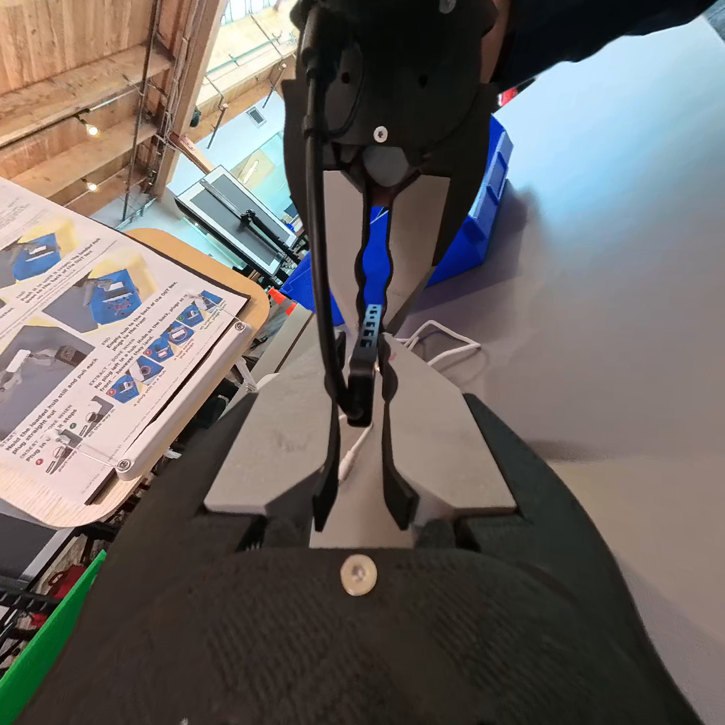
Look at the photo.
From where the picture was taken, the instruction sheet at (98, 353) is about 357mm away.
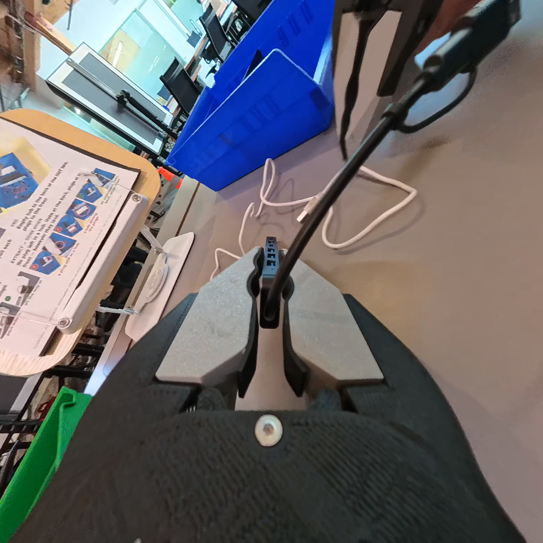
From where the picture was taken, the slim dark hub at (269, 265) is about 123mm away.
